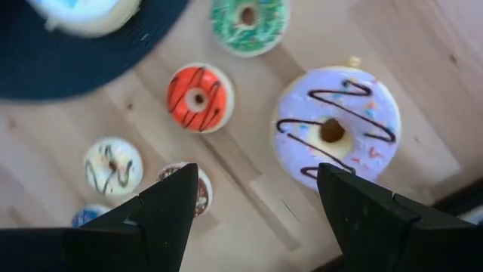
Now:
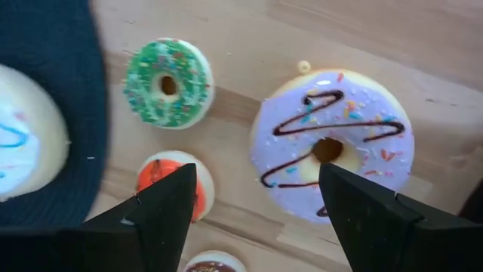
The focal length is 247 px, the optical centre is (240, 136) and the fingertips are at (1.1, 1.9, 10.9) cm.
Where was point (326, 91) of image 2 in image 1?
[362, 85]
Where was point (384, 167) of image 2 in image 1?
[366, 160]
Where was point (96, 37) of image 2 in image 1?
out of view
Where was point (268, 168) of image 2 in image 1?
[289, 116]
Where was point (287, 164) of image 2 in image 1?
[303, 121]
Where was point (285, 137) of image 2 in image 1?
[315, 100]
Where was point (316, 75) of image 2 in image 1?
[359, 71]
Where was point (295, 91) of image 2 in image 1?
[341, 73]
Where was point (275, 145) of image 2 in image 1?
[304, 103]
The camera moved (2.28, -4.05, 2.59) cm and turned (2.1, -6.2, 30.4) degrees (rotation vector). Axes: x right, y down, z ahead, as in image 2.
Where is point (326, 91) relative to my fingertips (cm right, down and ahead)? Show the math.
In image 1: (362, 85)
Lens distortion: small
Corrected for the turn = (362, 85) rotated by (-2.1, 6.2, -30.4) degrees = (351, 28)
Disparity in y = 28 - 91 = -63 px
Pixels from centre = 28 - 136 = -108 px
Depth = (focal length × move down - pixels from centre × move ahead) / disparity = (247 × (-4.05) - (-108) × 2.59) / (-63) = (-1000.35 - (-279.72)) / (-63) = -720.63 / (-63) = 11.4 cm
Right of the camera = (x - centre x) × depth / focal length = (326 - 240) × 11.4 / 247 = 4.0 cm
Down from the camera = (y - centre y) × depth / focal length = (91 - 136) × 11.4 / 247 = -2.1 cm
Offset = (right, down, depth) - fingertips = (4.0, -2.1, 11.4) - (1.1, 1.9, 10.9) = (2.9, -4.0, 0.5) cm
Would closing now pinch that exact spot? no
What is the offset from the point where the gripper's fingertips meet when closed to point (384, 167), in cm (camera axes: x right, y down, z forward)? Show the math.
In image 1: (366, 160)
Lens distortion: small
Corrected for the turn = (366, 160) rotated by (-2.1, 6.2, -30.4) degrees = (397, 92)
Disparity in y = 92 - 167 = -75 px
Pixels from centre = 92 - 136 = -44 px
Depth = (focal length × move down - pixels from centre × move ahead) / disparity = (247 × (-4.05) - (-44) × 2.59) / (-75) = (-1000.35 - (-113.96)) / (-75) = -886.39 / (-75) = 11.8 cm
Right of the camera = (x - centre x) × depth / focal length = (384 - 240) × 11.8 / 247 = 6.9 cm
Down from the camera = (y - centre y) × depth / focal length = (167 - 136) × 11.8 / 247 = 1.5 cm
Offset = (right, down, depth) - fingertips = (6.9, 1.5, 11.8) - (1.1, 1.9, 10.9) = (5.8, -0.4, 0.9) cm
Would closing now pinch that exact spot? no
